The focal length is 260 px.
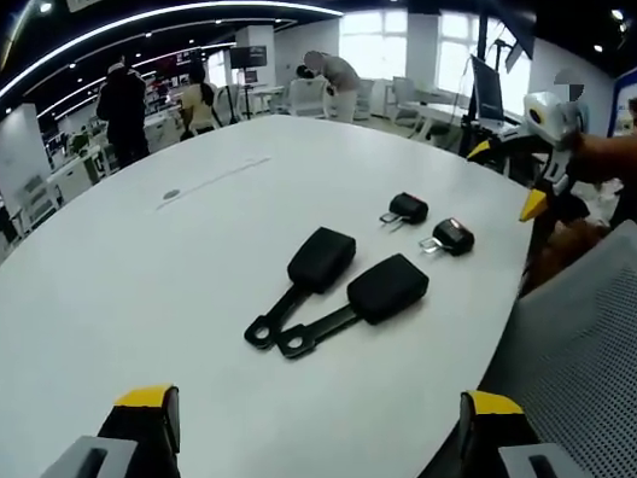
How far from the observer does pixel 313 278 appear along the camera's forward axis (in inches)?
9.92

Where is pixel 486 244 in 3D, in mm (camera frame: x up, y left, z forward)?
(-1, -250, 321)

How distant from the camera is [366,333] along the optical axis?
0.720ft

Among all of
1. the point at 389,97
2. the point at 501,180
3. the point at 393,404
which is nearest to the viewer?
the point at 393,404

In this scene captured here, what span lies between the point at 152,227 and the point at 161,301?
0.575ft

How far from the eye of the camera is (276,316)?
0.23 m

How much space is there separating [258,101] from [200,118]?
1.12 metres

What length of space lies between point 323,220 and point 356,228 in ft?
0.16

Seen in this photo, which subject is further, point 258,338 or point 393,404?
point 258,338

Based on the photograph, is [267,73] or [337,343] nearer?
[337,343]

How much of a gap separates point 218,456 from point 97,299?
266mm

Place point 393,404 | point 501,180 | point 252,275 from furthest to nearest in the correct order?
point 501,180, point 252,275, point 393,404

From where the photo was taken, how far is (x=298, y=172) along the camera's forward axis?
490 millimetres

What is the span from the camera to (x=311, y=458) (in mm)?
133

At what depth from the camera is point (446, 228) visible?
1.036ft

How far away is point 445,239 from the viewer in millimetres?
309

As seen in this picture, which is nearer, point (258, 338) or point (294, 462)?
point (294, 462)

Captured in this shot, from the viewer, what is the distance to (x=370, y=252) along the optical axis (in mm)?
304

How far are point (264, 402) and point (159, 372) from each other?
0.351ft

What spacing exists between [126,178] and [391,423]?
81.4cm

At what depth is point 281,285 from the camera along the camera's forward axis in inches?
10.45

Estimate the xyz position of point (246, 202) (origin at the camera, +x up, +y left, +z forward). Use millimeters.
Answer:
(62, 116, 404)

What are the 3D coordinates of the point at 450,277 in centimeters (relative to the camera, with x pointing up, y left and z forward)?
(-4.2, -15.7, 27.2)
